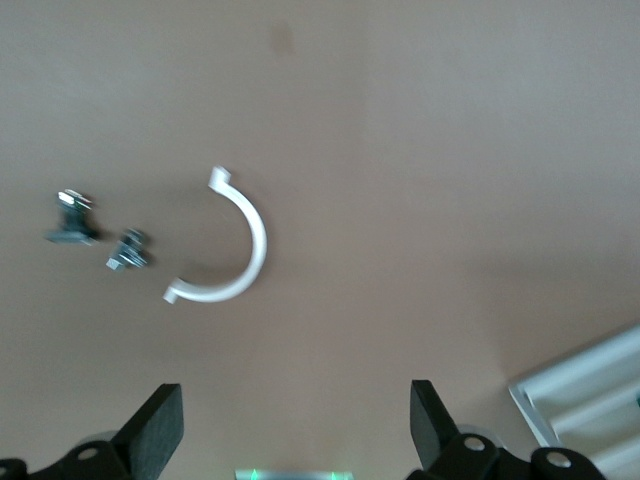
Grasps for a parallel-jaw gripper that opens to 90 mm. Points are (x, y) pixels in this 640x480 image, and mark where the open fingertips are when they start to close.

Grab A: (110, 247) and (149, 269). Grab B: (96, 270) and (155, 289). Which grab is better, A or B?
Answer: A

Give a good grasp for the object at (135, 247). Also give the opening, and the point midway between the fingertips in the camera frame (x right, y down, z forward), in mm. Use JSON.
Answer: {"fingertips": [[113, 243], [151, 264]], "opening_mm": 57, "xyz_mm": [-254, 13, 515]}

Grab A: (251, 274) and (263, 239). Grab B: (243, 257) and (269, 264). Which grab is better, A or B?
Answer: B

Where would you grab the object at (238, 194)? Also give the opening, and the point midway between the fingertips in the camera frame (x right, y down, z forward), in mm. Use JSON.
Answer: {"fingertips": [[245, 253], [268, 264]], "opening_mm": 34, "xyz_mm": [-88, 20, 517]}

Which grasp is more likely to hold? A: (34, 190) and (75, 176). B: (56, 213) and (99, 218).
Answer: B

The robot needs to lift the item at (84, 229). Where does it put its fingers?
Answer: [[49, 226], [90, 215]]

